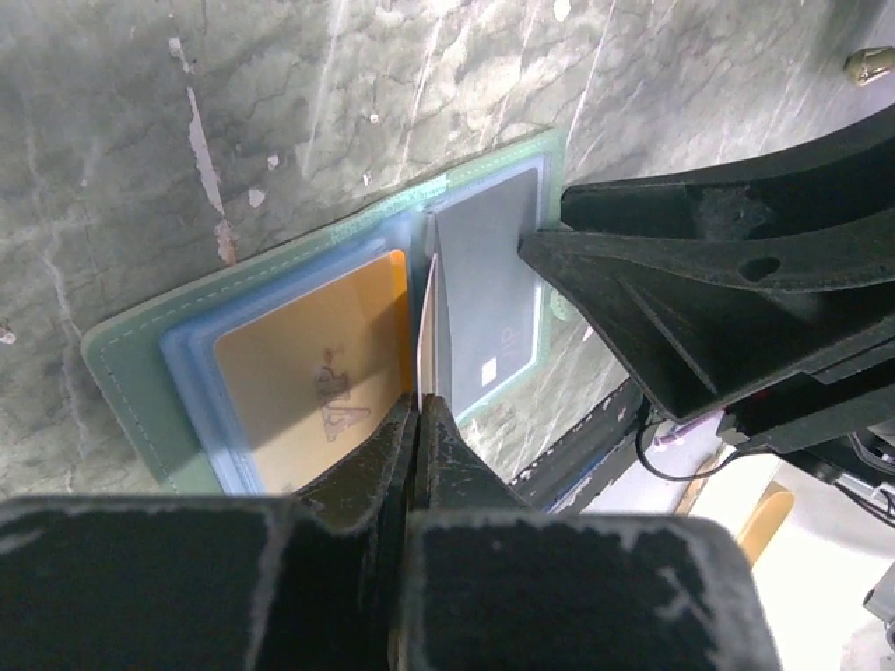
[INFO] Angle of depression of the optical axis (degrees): 35
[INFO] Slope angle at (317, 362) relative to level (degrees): 5
